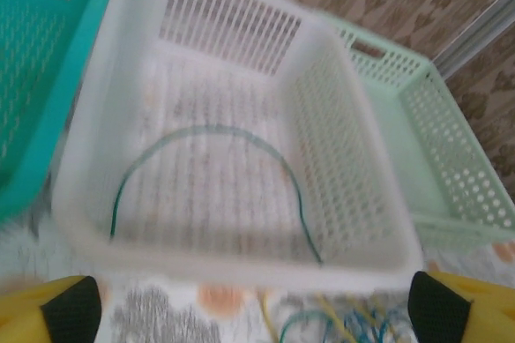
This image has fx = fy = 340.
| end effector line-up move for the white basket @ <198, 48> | Left by 6.7 cm; up by 1.2 cm. |
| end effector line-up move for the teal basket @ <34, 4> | Left by 23.6 cm; up by 6.6 cm. |
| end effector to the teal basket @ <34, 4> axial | 33.9 cm. |
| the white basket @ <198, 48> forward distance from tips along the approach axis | 39.5 cm. |
